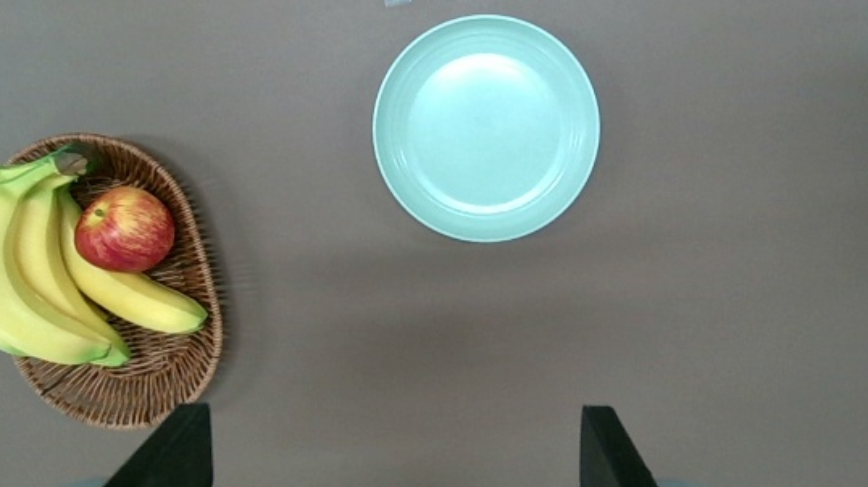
Test: the red-yellow apple width greater than 100 millimetres?
1. Yes
2. No
2
How wide should I open the fingers to get around the pale mint-green plate?
1. 196 millimetres
2. 97 millimetres
3. 48 millimetres
4. 396 millimetres
1
What's the depth to the brown wicker basket?
1. 301 millimetres
2. 2422 millimetres
3. 603 millimetres
4. 1208 millimetres
3
Give me the range from the camera to the pale mint-green plate.
1. 1622 millimetres
2. 331 millimetres
3. 955 millimetres
4. 562 millimetres
4
